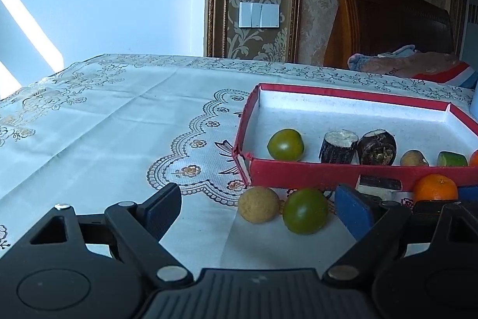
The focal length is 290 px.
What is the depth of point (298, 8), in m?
1.104
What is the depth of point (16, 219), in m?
0.163
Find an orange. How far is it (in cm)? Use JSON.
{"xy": [433, 188], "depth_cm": 20.7}
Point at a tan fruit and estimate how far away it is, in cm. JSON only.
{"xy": [258, 203], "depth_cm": 20.1}
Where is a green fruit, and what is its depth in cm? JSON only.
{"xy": [305, 209], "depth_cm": 19.1}
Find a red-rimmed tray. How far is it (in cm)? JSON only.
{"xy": [427, 126], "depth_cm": 38.6}
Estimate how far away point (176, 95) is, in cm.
44.0
